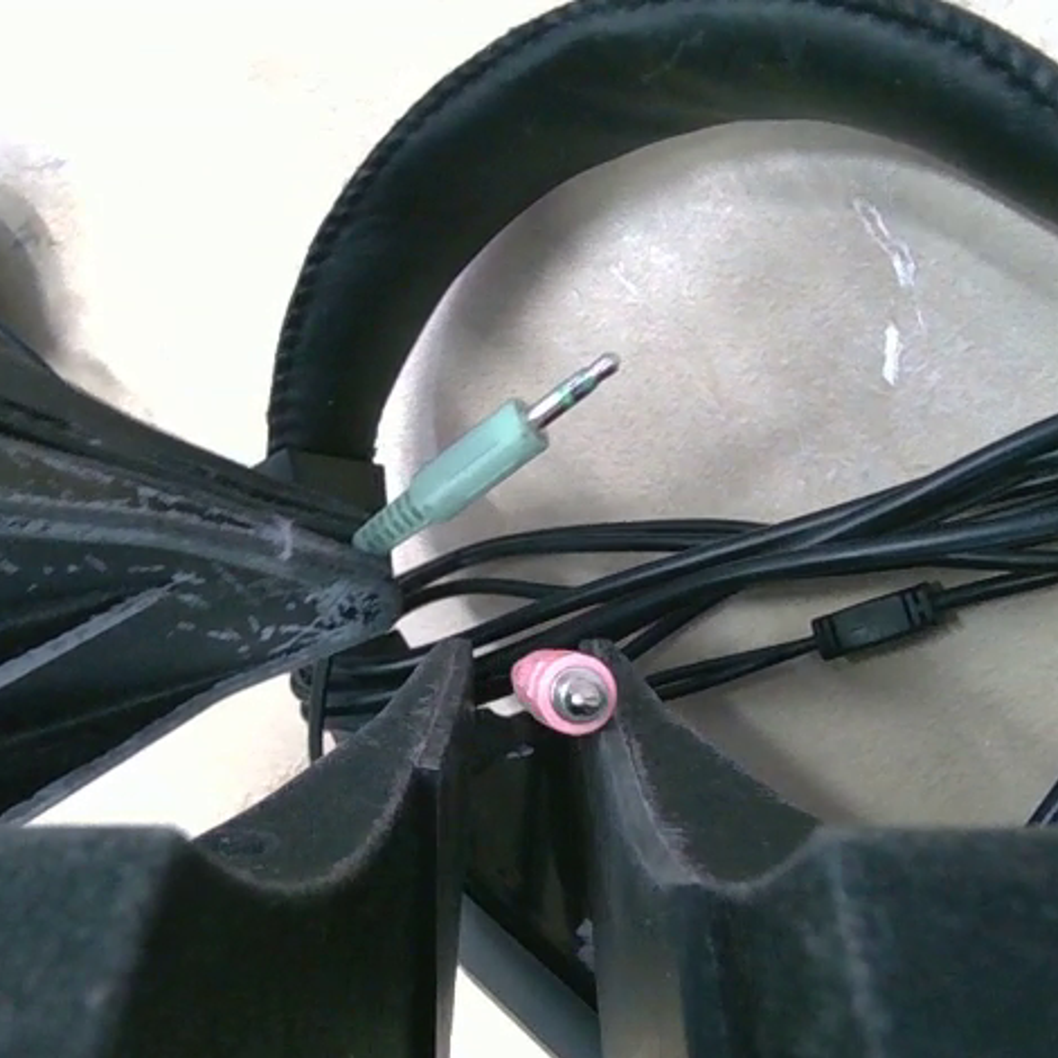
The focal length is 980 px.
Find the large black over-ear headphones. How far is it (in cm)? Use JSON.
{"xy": [620, 73], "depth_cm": 15.4}
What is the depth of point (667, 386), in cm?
18.7
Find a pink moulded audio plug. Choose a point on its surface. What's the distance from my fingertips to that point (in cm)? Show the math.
Where the fingertips would meet: pixel (525, 656), depth ~ 15.0 cm
Pink moulded audio plug: pixel (561, 676), depth ~ 11.9 cm
Ahead = object depth - fingertip depth = 11.9 - 15.0 = -3.1 cm
Right of the fingertips ~ 0.5 cm
Down from the fingertips ~ -0.1 cm
Total distance = sqrt(ahead**2 + right**2 + down**2) = sqrt((-3.1)**2 + 0.5**2 + (-0.1)**2) = 3.1 cm
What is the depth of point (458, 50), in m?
0.20
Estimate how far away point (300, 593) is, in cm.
13.5
